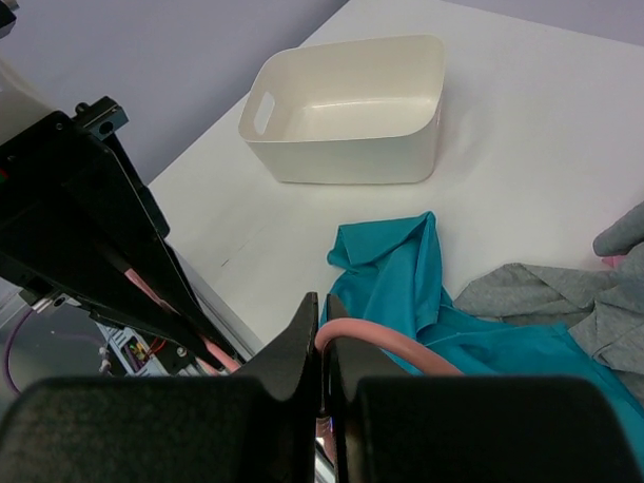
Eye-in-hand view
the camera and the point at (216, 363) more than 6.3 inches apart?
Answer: yes
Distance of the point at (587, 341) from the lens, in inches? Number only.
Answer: 16.3
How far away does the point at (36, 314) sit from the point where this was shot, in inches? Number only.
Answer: 28.5
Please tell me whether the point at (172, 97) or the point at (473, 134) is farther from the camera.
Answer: point at (172, 97)
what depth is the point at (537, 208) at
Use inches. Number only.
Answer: 21.3
